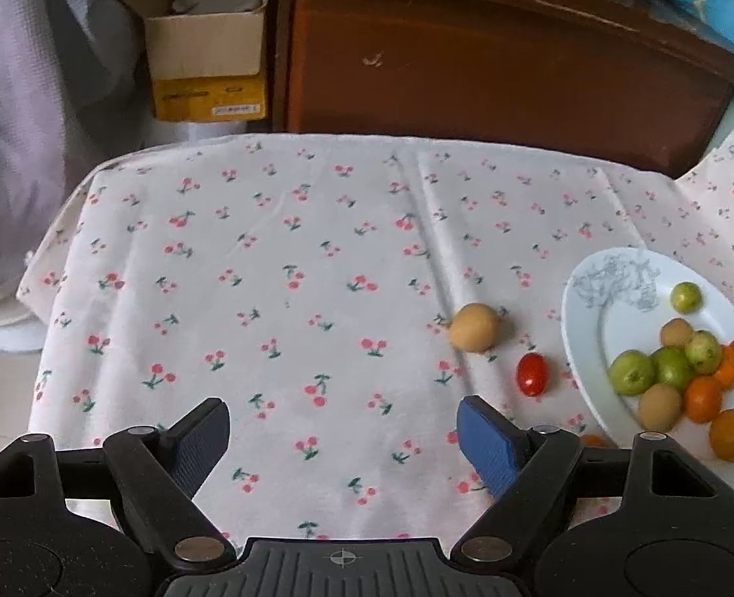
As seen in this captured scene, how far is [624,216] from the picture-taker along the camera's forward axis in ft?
1.267

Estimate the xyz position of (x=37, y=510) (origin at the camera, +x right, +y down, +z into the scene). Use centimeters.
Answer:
(-5.2, 3.5, 6.0)

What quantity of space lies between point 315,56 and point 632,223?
0.982 feet

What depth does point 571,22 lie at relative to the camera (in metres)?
0.318

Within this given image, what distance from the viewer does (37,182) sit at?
16.18 inches

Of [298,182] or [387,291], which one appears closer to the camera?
[387,291]

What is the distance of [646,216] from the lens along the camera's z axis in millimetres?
395

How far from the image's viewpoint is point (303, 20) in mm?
315

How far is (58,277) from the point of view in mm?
338

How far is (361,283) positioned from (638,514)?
24.1 cm

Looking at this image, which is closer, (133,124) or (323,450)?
(323,450)

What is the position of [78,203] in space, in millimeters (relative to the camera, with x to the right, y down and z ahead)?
(-225, -74, 330)

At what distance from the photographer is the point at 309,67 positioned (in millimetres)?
345

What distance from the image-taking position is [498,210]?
0.357 m

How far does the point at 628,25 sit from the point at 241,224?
1.113ft

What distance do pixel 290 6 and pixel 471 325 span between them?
0.259 meters

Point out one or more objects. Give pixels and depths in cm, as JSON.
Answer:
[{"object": "tomato", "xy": [531, 374], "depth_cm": 25.5}, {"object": "brown wooden cabinet", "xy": [475, 58], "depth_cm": 34.7}, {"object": "tan fruit", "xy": [473, 327], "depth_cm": 26.1}, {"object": "cardboard box", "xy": [206, 52], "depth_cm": 43.0}]

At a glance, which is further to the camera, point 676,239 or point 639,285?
point 676,239
